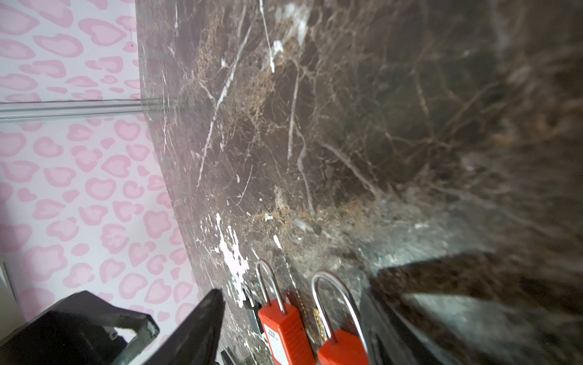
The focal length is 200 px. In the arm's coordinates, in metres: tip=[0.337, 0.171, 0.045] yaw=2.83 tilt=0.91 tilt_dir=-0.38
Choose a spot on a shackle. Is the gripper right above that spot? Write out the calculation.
Shackle: pixel (326, 275)
Where the gripper would land: (337, 263)
Error right in the image ≈ -0.006 m
Error up in the image ≈ -0.012 m
Image right, in the arm's axes = (cos(yaw), sin(yaw)) = (cos(2.83), sin(2.83)) = (-0.952, 0.307)
Image up, in the arm's axes = (-sin(yaw), cos(yaw)) = (-0.307, -0.952)
Move = error right · image right + error up · image up = -0.006 · (-0.952, 0.307) + (-0.012) · (-0.307, -0.952) = (0.009, 0.010) m
Target = tip + move = (0.337, 0.171) + (0.009, 0.010) = (0.346, 0.181) m
Length of the move = √(0.009² + 0.010²) = 0.013 m
Lined up (within 0.02 m)? 0.013 < 0.02, so yes
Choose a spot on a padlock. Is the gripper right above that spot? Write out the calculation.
Padlock: pixel (290, 349)
Where the gripper would land: (337, 263)
Error right in the image ≈ -0.020 m
Error up in the image ≈ -0.083 m
Image right, in the arm's axes = (cos(yaw), sin(yaw)) = (cos(2.83), sin(2.83)) = (-0.952, 0.307)
Image up, in the arm's axes = (-sin(yaw), cos(yaw)) = (-0.307, -0.952)
Move = error right · image right + error up · image up = -0.020 · (-0.952, 0.307) + (-0.083) · (-0.307, -0.952) = (0.045, 0.073) m
Target = tip + move = (0.337, 0.171) + (0.045, 0.073) = (0.382, 0.244) m
Length of the move = √(0.045² + 0.073²) = 0.086 m
Lined up (within 0.02 m)? 0.086 ≥ 0.02, so no
